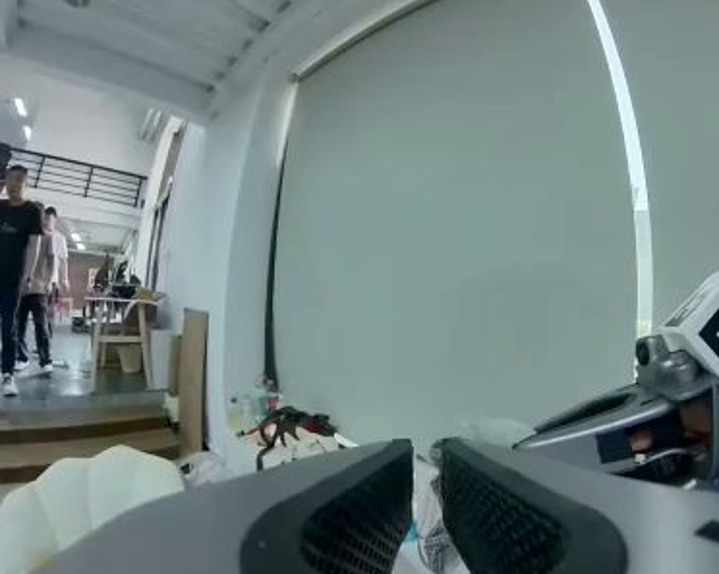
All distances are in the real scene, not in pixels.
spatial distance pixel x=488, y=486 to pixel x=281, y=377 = 1652 mm.
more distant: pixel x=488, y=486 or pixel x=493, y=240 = Pixel x=493, y=240.
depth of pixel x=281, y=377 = 1593 mm.
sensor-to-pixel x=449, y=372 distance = 869 mm.
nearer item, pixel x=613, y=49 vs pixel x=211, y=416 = Pixel x=613, y=49.
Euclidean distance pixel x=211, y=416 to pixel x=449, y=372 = 1540 mm.
